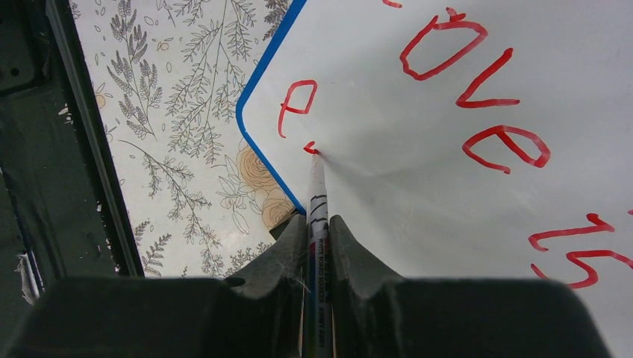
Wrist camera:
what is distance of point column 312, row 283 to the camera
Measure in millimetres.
113 millimetres
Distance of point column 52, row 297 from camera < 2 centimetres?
no
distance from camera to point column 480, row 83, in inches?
4.8 inches
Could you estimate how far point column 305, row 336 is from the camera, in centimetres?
9.9 centimetres
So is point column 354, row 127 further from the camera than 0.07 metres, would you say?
yes
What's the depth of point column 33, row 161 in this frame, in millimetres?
250 millimetres
